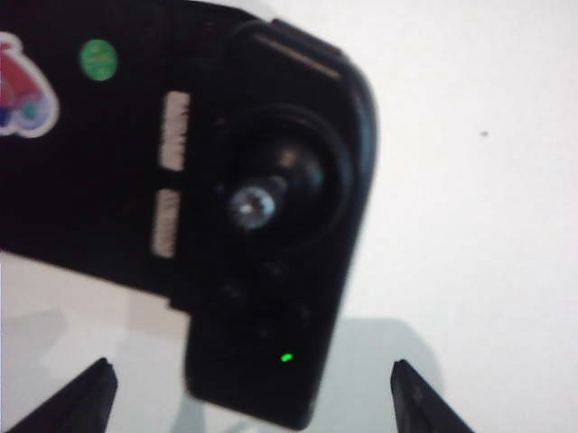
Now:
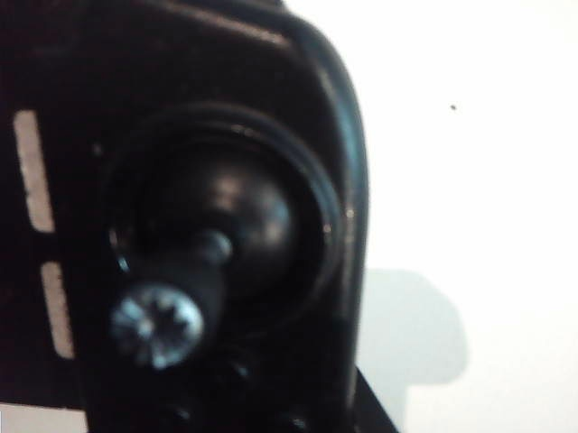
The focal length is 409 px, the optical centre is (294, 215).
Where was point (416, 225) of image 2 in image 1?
[432, 213]
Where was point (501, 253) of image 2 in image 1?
[492, 243]
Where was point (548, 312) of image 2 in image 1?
[524, 297]
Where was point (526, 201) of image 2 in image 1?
[515, 206]
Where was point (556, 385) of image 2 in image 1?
[525, 361]
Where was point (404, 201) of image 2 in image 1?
[425, 193]
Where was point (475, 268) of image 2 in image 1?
[471, 252]
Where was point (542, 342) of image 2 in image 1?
[516, 321]
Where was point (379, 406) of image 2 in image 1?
moved
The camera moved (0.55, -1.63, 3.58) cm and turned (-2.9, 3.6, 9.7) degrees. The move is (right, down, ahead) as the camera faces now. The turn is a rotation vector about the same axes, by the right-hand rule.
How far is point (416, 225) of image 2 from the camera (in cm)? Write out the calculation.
Same point in image 1: (432, 213)
Lens distortion: small
Without the rotation = (432, 213) rotated by (2.9, -3.6, -9.7) degrees = (400, 172)
Parallax in y = 172 − 225 = -53 px
Pixels from centre = 172 − 215 = -43 px
Depth = (focal length × move down − pixels from centre × move ahead) ÷ parallax = (409 × (-1.63) − (-43) × 3.58) ÷ (-53) = (-666.67 − (-153.94)) ÷ (-53) = -512.73 ÷ (-53) = 9.7 cm
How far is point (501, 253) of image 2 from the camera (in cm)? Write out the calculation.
Same point in image 1: (492, 243)
Lens distortion: small
Without the rotation = (492, 243) rotated by (2.9, -3.6, -9.7) degrees = (461, 191)
Parallax in y = 191 − 253 = -62 px
Pixels from centre = 191 − 215 = -24 px
Depth = (focal length × move down − pixels from centre × move ahead) ÷ parallax = (409 × (-1.63) − (-24) × 3.58) ÷ (-62) = (-666.67 − (-85.92)) ÷ (-62) = -580.75 ÷ (-62) = 9.4 cm
